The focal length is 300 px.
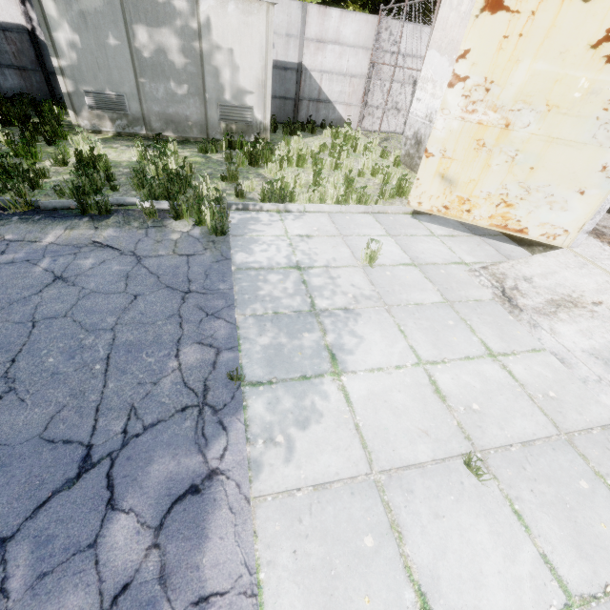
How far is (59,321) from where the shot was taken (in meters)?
3.30

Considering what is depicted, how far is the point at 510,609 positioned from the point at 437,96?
10089 mm

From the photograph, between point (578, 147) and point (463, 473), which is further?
point (578, 147)

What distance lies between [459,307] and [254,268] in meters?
3.00

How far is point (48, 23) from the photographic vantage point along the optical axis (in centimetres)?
711

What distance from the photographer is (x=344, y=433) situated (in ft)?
8.88

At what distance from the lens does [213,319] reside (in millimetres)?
3590

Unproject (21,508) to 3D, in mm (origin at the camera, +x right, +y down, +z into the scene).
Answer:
(-1896, 1360, 2039)

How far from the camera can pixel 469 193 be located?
17.7ft

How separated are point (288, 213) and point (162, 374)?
412 cm

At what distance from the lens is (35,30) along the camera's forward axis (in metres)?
9.65

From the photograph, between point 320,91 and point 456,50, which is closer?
point 456,50

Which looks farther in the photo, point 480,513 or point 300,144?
point 300,144

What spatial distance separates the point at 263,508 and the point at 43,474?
1.61 m

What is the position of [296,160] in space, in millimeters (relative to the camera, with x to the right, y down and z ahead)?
(-221, -3939, 8320)

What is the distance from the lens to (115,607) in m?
1.75

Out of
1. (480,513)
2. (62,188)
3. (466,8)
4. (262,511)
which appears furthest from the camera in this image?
(466,8)

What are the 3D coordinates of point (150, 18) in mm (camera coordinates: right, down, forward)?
(-3771, -6973, 7426)

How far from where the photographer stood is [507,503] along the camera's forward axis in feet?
7.93

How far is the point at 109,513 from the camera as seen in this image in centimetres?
207

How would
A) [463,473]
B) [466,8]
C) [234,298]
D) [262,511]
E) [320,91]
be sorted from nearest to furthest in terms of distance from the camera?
1. [262,511]
2. [463,473]
3. [234,298]
4. [466,8]
5. [320,91]

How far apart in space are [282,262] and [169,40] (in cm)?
746

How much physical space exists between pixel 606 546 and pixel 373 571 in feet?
5.96
